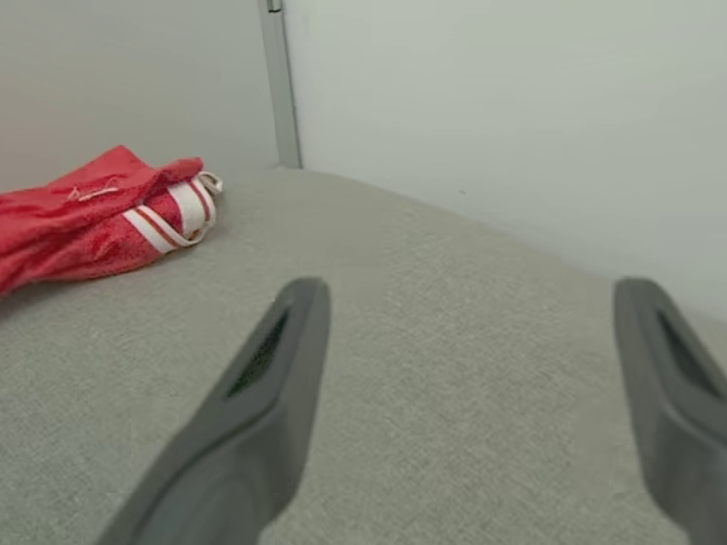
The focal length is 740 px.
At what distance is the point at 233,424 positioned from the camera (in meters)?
0.083

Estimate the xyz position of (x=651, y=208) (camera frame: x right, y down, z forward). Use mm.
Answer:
(241, -55, 586)

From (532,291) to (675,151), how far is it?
0.212 metres

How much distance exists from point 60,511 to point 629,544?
8.84 inches

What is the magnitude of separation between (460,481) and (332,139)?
646 millimetres

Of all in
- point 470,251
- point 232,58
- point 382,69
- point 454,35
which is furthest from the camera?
point 232,58

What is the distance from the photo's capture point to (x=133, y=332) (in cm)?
42.1

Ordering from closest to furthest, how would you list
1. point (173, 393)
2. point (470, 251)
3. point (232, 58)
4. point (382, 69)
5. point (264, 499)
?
point (264, 499), point (173, 393), point (470, 251), point (382, 69), point (232, 58)

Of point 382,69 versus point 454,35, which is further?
point 382,69

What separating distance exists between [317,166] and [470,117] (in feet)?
0.939

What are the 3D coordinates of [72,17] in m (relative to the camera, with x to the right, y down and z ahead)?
(-0.272, -0.242, 0.720)

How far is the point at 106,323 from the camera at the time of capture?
43.2cm

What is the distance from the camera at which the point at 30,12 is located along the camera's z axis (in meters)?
0.694

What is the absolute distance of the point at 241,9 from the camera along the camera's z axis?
2.737 ft

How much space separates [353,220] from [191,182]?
0.376ft

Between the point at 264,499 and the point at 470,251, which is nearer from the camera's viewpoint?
the point at 264,499

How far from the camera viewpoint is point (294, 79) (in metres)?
0.907

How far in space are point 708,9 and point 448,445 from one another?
384mm

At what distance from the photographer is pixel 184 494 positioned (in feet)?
0.246

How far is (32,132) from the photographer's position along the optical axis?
731 millimetres

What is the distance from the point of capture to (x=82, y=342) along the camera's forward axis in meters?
0.415

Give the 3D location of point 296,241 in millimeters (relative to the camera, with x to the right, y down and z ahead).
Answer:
(-45, -22, 510)
